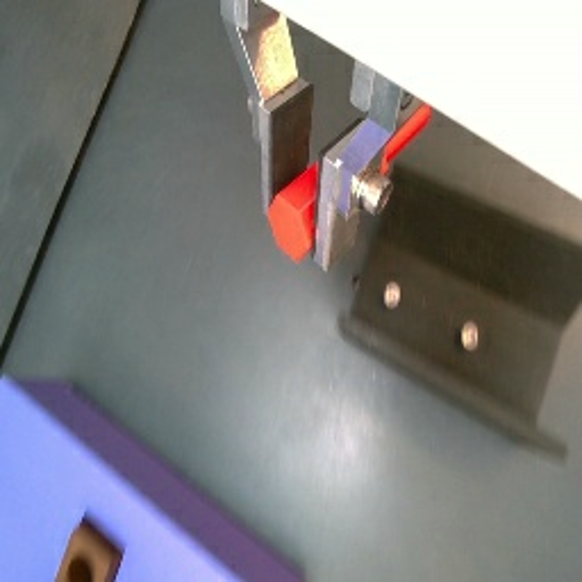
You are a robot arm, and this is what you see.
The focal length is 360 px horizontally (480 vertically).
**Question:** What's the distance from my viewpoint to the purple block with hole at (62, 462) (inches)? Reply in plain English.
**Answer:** From the lens, the purple block with hole at (62, 462) is about 9 inches away.

